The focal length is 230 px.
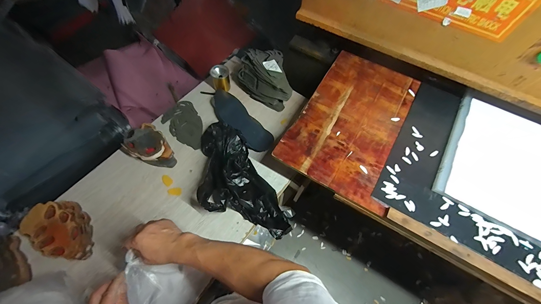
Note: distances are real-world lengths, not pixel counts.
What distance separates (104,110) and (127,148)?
0.775 meters

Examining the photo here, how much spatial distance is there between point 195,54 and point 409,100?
4.879ft

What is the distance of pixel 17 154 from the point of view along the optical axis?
3.641 ft

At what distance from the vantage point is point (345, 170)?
71.2 centimetres

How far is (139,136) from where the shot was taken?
823 mm

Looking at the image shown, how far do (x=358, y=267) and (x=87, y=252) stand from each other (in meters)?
1.359

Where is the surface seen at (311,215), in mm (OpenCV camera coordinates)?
(265, 406, 1483)

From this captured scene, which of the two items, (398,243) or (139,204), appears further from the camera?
(398,243)

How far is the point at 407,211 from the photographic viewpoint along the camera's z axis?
659mm

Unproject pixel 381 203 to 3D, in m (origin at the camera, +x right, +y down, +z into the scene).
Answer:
(0.321, 0.148, 0.669)

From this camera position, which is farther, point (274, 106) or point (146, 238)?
point (274, 106)

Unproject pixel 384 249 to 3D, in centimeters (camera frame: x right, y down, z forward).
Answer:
(73.6, 62.9, 149.8)

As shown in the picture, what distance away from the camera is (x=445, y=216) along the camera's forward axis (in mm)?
656

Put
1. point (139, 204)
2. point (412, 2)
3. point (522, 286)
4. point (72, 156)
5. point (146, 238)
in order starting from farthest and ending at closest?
point (72, 156) > point (139, 204) > point (412, 2) > point (522, 286) > point (146, 238)

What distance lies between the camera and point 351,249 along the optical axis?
4.987 feet

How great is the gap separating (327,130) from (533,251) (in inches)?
25.12

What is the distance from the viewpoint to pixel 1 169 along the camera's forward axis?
1111mm

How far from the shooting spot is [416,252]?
1494 millimetres

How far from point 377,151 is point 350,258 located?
95.8cm

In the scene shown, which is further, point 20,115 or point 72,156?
point 72,156

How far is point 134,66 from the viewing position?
170.0cm

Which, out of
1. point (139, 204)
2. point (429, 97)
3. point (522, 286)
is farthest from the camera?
point (429, 97)

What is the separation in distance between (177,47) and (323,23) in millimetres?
1261
